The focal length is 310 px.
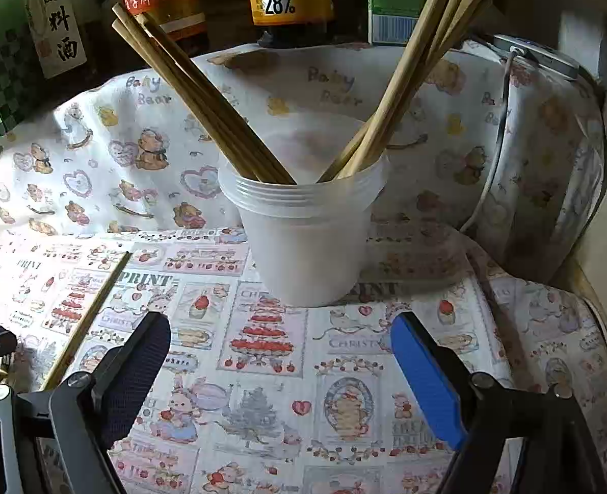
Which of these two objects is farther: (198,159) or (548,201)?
(548,201)

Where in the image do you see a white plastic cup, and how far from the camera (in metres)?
(312,243), 0.170 metres

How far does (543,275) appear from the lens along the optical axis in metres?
0.281

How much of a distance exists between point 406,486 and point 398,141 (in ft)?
0.737

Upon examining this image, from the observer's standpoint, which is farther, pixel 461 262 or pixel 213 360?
pixel 461 262

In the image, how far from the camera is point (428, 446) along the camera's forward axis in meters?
0.140

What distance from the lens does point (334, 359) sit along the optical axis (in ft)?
0.611

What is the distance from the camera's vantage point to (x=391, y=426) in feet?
0.497

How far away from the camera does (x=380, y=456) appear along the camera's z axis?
0.140 meters

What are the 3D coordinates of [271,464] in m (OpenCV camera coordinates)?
(-0.015, 0.118, 0.140)

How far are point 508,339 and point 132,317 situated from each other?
0.282 metres

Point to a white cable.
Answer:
[495, 162]

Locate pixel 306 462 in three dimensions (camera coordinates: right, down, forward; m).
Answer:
(0.004, 0.116, 0.140)

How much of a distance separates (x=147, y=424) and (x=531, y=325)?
276mm

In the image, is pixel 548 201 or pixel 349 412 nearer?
pixel 349 412

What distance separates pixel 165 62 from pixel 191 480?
0.239m

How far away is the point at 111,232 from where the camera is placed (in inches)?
11.27

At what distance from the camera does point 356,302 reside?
0.217 metres

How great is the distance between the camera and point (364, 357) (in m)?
0.186
